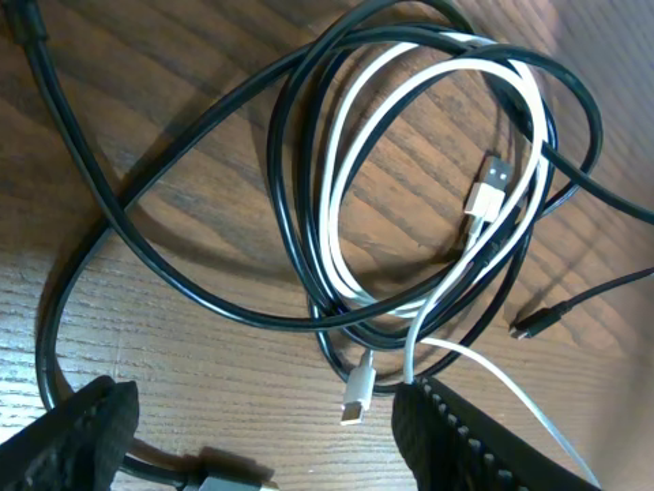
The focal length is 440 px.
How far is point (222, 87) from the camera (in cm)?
12.3
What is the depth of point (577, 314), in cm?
28.2
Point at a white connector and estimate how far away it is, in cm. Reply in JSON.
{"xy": [363, 375], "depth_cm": 17.0}
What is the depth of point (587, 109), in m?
0.196
